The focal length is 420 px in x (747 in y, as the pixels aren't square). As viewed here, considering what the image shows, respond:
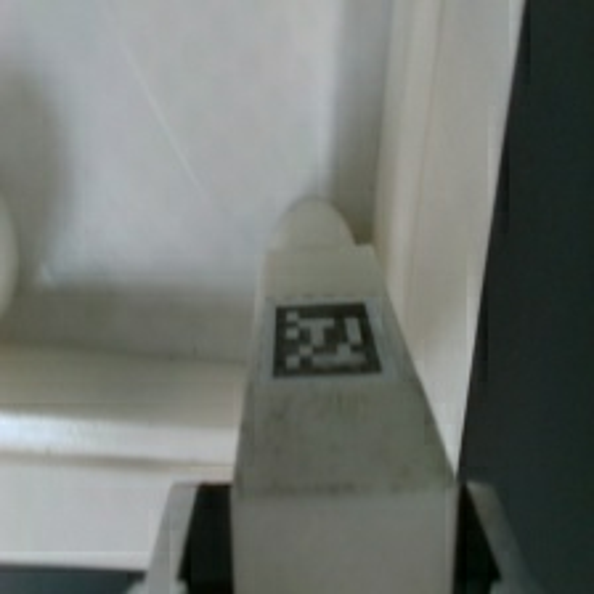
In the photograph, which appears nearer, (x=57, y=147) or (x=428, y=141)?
(x=428, y=141)

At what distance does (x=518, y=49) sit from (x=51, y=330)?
163 millimetres

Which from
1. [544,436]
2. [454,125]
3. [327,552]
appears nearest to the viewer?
[327,552]

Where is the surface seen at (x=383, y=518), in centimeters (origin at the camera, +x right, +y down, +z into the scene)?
(1.2, 1.8, 6.0)

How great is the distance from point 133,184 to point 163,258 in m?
0.016

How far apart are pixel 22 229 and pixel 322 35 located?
10.4cm

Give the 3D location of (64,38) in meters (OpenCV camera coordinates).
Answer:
(-0.072, -0.043, 0.128)

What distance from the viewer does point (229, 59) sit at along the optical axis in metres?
0.130

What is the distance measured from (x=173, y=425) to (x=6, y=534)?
0.055 metres

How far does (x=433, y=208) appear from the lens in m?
0.114

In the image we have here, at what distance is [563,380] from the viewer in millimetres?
158

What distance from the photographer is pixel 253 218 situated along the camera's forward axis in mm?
140

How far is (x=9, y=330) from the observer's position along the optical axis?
144mm

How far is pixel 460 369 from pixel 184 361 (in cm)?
9.1

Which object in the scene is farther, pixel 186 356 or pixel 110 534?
pixel 186 356

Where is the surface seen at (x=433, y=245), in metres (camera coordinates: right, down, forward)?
(0.037, -0.007, 0.117)

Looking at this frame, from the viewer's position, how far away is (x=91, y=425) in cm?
12.3

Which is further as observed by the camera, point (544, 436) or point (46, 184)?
point (544, 436)

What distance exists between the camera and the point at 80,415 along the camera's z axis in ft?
0.407

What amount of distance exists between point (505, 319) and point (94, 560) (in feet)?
0.476

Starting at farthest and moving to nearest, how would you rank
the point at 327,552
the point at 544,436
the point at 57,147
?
the point at 544,436, the point at 57,147, the point at 327,552

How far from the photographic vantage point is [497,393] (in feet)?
0.517

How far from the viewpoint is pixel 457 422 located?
12.7 centimetres
